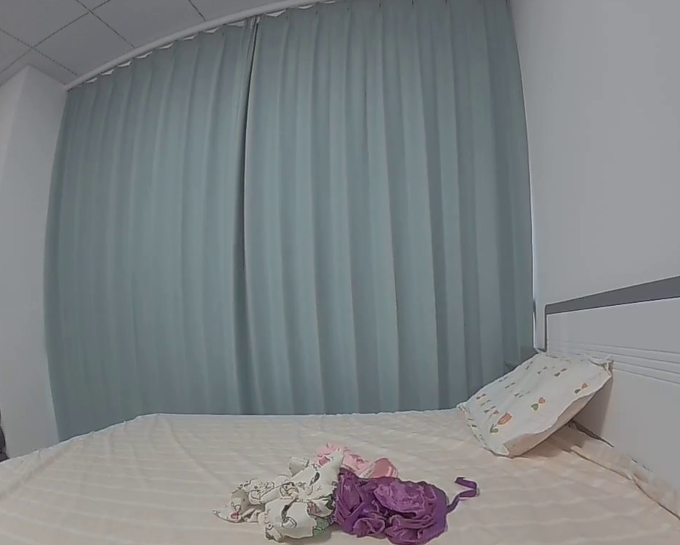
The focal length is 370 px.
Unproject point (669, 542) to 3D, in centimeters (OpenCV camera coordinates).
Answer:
(51.4, 39.9, 33.4)

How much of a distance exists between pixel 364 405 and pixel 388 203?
42.51 inches

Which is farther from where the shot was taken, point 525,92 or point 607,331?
point 525,92

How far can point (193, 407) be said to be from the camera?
215.0 cm

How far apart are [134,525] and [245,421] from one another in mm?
949

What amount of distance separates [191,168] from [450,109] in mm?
1558

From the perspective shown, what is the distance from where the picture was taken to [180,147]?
2.44 meters

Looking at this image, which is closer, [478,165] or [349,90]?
[478,165]

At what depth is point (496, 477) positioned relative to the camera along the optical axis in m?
0.72

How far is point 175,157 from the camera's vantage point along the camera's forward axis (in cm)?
244.3

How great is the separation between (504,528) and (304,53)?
2645 mm

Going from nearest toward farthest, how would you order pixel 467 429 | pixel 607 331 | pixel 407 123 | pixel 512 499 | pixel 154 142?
pixel 512 499 → pixel 607 331 → pixel 467 429 → pixel 407 123 → pixel 154 142

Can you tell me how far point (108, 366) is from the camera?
2366 millimetres

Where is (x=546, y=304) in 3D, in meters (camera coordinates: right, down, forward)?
(0.924, 0.109, 1.538)

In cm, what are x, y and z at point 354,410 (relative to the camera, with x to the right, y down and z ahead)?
(6.3, 72.1, 190.0)

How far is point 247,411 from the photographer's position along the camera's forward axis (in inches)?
80.80

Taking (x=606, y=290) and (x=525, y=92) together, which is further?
(x=525, y=92)

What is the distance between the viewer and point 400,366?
1894 mm

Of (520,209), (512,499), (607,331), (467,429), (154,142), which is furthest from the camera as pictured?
(154,142)

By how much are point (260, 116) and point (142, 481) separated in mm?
2067

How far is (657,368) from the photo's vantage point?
592mm

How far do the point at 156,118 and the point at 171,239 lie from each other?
896 millimetres

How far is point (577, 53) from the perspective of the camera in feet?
3.65
